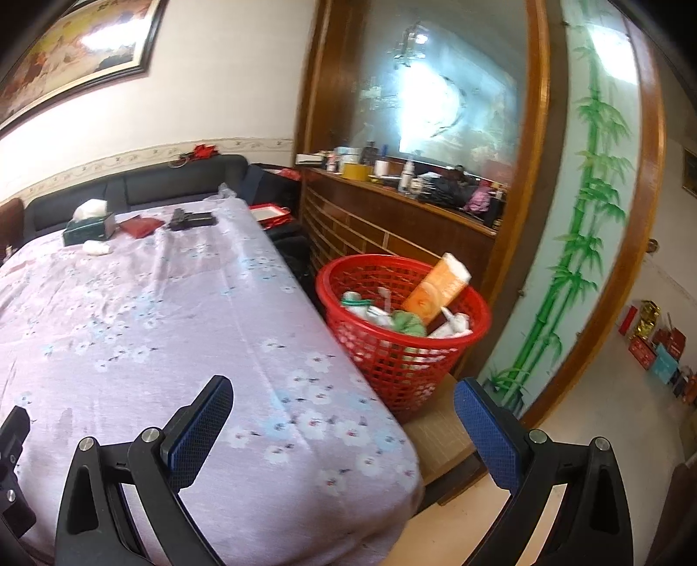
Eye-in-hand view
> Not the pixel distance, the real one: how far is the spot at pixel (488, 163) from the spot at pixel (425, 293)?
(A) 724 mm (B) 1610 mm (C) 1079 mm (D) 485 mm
D
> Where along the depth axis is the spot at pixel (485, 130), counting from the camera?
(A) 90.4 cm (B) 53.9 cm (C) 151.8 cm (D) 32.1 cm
B
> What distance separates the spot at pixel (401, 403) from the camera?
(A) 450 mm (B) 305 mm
B
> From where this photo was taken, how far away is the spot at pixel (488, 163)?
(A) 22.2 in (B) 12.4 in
A
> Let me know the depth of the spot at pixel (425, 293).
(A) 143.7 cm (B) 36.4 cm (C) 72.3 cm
B
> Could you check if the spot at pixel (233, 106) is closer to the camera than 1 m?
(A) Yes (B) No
B
